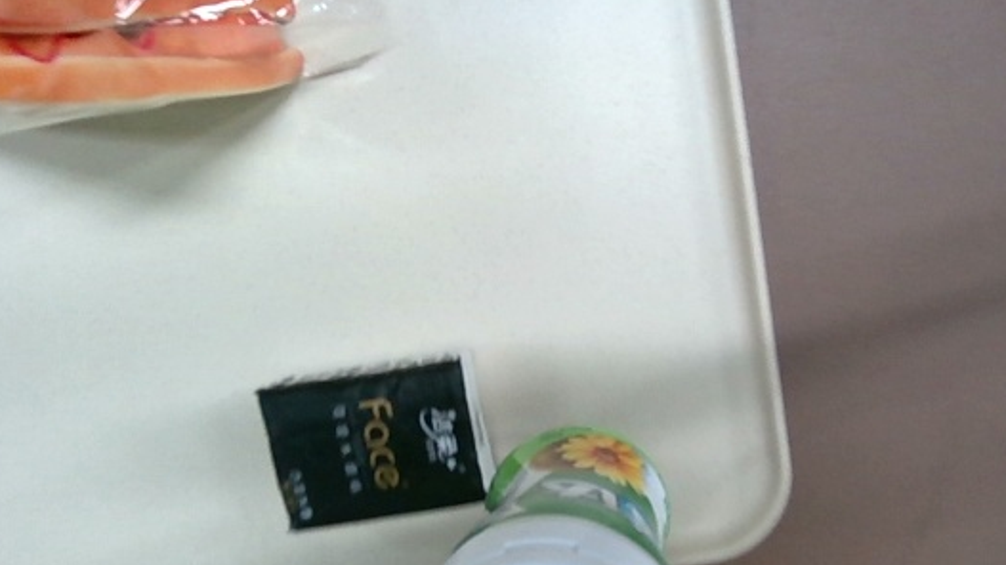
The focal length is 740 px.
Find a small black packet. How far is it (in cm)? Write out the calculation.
Location: (382, 441)
Opposite edges: (273, 457), (482, 425)
Size in pixels = √((482 - 273)² + (457 - 425)²) = 211 px
Actual size ≈ 7.4 cm
Depth = focal length × actual size / size in pixels = 740 × 7.4 / 211 = 26.0 cm
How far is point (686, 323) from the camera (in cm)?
27.7
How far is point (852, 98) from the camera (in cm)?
26.7
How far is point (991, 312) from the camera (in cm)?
28.1
